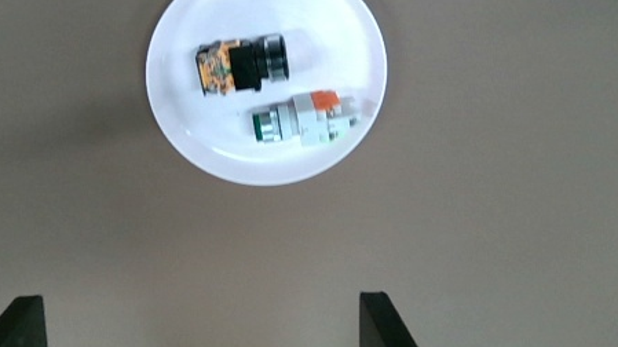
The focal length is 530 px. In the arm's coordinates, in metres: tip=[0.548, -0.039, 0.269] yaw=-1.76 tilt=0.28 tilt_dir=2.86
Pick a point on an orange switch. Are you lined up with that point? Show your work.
Orange switch: pixel (242, 64)
Where the gripper would land: (227, 59)
Error right in the picture ≈ 0.012 m
Error up in the picture ≈ -0.003 m
Picture right, in the arm's axes = (cos(yaw), sin(yaw)) = (cos(-1.76), sin(-1.76)) = (-0.188, -0.982)
Picture up, in the arm's axes = (-sin(yaw), cos(yaw)) = (0.982, -0.188)
Move = error right × picture right + error up × picture up = 0.012 × (-0.188, -0.982) + (-0.003) × (0.982, -0.188) = (-0.005, -0.011) m
Target = tip + move = (0.548, -0.039) + (-0.005, -0.011) = (0.543, -0.050) m
Distance to move = √((-0.005)² + (-0.011)²) = 0.012 m
Lined up (within 0.02 m)? 0.012 < 0.02, so yes
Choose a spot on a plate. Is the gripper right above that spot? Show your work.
Plate: pixel (331, 26)
Where the gripper would land: (227, 59)
Error right in the picture ≈ 0.080 m
Error up in the picture ≈ 0.018 m
Picture right, in the arm's axes = (cos(yaw), sin(yaw)) = (cos(-1.76), sin(-1.76)) = (-0.188, -0.982)
Picture up, in the arm's axes = (-sin(yaw), cos(yaw)) = (0.982, -0.188)
Move = error right × picture right + error up × picture up = 0.080 × (-0.188, -0.982) + 0.018 × (0.982, -0.188) = (0.003, -0.082) m
Target = tip + move = (0.548, -0.039) + (0.003, -0.082) = (0.551, -0.121) m
Distance to move = √(0.003² + (-0.082)²) = 0.082 m
Lined up (within 0.02 m)? 0.082 ≥ 0.02, so no
